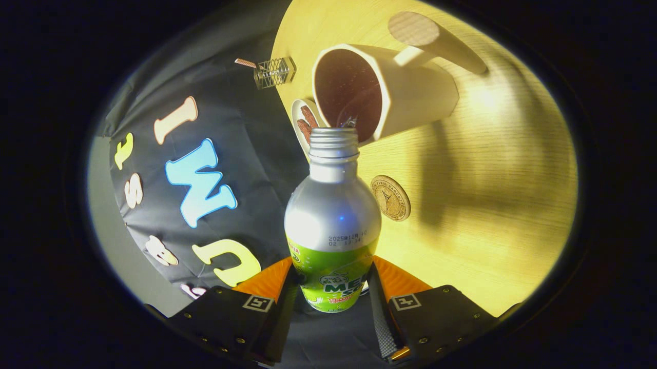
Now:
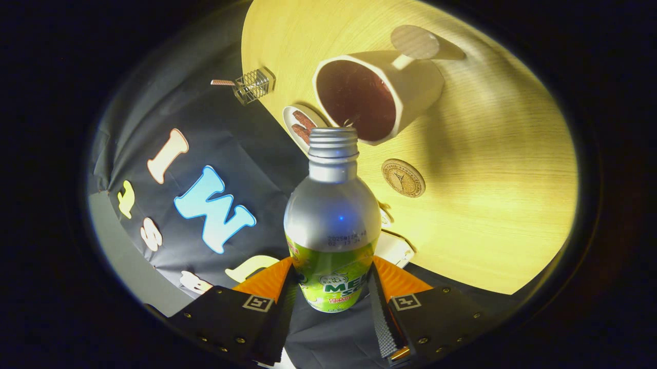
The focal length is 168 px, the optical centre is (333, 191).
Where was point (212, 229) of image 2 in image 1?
[192, 202]
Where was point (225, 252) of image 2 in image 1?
[198, 228]
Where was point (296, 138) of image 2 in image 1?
[299, 133]
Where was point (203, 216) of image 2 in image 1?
[187, 186]
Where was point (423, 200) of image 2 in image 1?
[404, 226]
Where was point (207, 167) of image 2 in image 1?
[207, 140]
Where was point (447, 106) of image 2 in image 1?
[454, 128]
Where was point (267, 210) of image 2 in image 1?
[251, 197]
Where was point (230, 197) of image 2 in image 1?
[219, 174]
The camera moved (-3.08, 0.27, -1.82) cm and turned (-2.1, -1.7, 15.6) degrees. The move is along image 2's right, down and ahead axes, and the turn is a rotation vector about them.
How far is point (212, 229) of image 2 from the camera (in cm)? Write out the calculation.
Match in image 1: (192, 202)
Lens distortion: too large to triangulate
Depth ~ 58.5 cm
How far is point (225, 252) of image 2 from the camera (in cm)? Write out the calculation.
Match in image 1: (198, 228)
Lens distortion: too large to triangulate
Depth ~ 61.0 cm
